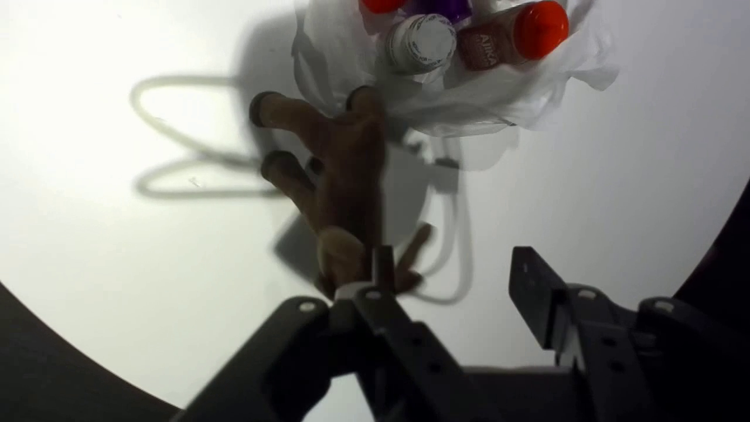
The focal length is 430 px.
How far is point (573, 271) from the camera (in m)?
0.569
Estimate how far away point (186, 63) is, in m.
0.359
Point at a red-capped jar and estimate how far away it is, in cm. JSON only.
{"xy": [510, 35], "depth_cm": 35.2}
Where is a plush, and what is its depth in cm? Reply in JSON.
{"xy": [351, 164], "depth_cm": 32.1}
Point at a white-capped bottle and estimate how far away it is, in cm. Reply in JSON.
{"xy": [423, 42], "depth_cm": 33.7}
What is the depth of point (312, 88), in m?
0.397
